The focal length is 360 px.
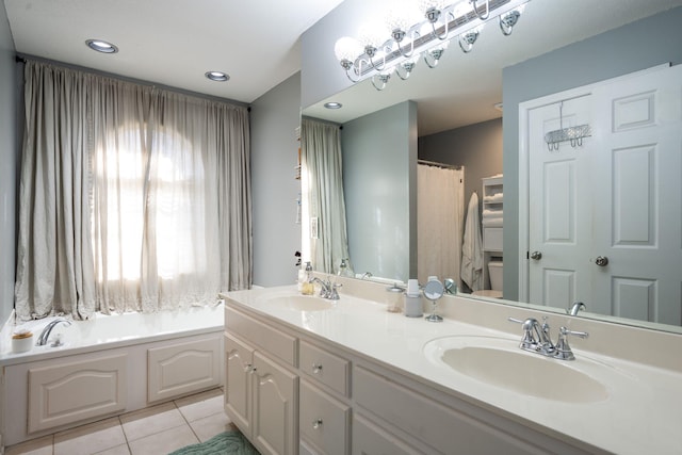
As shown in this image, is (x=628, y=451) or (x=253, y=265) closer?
(x=628, y=451)

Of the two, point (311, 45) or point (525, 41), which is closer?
point (525, 41)

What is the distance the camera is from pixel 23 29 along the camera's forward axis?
225cm

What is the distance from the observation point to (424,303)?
1667mm

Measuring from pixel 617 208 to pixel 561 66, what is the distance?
505 millimetres

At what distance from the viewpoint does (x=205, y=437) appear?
2.13m

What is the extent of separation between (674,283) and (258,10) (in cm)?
222

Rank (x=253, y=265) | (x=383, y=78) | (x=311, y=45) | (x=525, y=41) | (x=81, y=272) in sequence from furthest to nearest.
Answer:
(x=253, y=265) → (x=81, y=272) → (x=311, y=45) → (x=383, y=78) → (x=525, y=41)

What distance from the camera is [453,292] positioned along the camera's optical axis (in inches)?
61.1

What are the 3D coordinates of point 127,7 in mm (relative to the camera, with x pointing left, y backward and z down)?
(1193, -2014, -1226)

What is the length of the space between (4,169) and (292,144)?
1810mm

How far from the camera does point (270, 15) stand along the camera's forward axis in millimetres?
2096

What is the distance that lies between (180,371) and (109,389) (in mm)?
429

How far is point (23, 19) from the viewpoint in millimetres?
2148

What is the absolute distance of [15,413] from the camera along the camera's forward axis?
2045mm

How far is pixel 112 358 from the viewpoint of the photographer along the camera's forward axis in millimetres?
2318

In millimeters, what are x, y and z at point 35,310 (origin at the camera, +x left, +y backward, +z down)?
(2172, -2564, 591)

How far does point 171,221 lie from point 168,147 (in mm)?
644

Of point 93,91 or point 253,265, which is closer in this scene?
point 93,91

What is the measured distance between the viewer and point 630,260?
108 cm

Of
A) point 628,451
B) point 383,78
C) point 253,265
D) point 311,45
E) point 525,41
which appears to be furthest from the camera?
point 253,265

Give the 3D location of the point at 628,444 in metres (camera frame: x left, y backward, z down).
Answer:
(-0.51, -0.64, 0.39)

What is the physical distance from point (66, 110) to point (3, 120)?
2.25ft
